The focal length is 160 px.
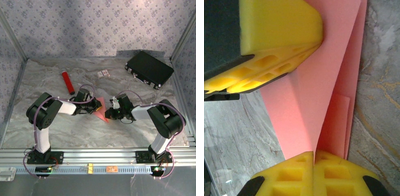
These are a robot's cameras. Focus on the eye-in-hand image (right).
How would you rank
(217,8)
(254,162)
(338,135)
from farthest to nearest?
(254,162) > (338,135) > (217,8)

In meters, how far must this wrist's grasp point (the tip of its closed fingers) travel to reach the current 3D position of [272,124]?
0.054

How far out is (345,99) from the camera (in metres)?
0.078

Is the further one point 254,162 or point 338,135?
point 254,162

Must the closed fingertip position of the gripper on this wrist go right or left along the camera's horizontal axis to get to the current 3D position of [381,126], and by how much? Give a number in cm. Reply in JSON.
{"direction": "right", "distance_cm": 2.8}

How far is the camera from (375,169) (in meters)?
0.070

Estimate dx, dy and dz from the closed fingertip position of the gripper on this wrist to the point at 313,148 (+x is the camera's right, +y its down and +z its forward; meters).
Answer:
(0.000, -0.005, 0.005)

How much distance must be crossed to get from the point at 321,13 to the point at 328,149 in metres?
0.073

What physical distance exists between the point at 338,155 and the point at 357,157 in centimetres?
1.0

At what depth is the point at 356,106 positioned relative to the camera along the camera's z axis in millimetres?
76

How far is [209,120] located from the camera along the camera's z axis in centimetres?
29.7

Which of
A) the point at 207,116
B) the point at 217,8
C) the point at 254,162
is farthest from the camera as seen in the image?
the point at 207,116

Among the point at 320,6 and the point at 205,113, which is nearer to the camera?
the point at 320,6

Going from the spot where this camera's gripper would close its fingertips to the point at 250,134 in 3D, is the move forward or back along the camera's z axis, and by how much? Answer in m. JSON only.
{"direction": "forward", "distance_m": 0.076}

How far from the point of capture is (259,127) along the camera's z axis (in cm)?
15.3

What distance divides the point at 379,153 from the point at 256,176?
5.3 centimetres

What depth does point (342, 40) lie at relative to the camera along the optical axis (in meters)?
0.077

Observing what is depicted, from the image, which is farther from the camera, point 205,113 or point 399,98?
point 205,113

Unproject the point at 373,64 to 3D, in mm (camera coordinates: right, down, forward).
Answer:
(32, -15, 68)

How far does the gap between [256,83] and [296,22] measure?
48 mm

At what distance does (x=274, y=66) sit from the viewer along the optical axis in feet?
0.271

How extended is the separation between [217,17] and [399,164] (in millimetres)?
91

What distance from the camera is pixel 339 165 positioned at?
0.071 m

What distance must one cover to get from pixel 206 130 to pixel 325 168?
12.83 inches

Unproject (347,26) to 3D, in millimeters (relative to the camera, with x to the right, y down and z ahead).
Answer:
(22, -34, 74)

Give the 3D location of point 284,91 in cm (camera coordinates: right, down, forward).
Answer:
(-1.3, -0.5, 11.8)

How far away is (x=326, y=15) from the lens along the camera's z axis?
0.081 meters
